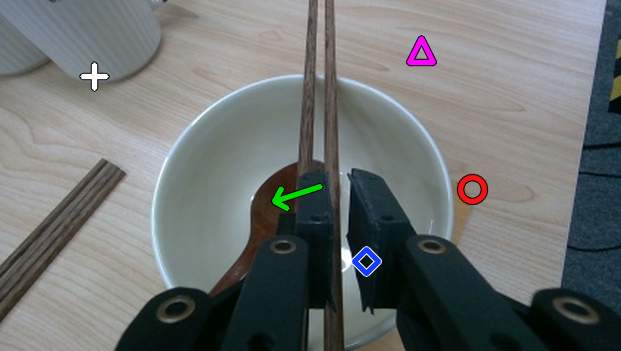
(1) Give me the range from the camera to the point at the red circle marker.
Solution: 7.7 in or so.
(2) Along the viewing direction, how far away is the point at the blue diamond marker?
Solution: Looks like 3.2 in.
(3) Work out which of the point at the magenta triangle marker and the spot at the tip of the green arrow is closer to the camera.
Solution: Going with the spot at the tip of the green arrow.
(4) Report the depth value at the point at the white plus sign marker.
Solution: Estimated at 9.5 in.
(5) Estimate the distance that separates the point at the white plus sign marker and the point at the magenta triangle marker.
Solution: Close to 10.0 in.
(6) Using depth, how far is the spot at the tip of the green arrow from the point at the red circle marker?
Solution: Around 4.9 in.
